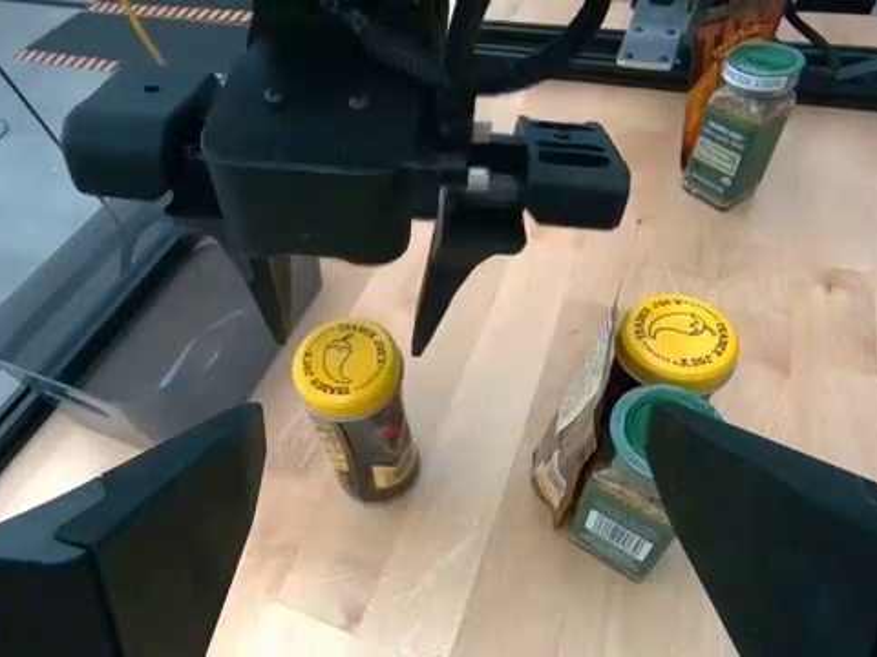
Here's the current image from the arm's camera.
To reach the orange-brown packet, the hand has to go right.
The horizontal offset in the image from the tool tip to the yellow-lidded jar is 10.6 centimeters to the right.
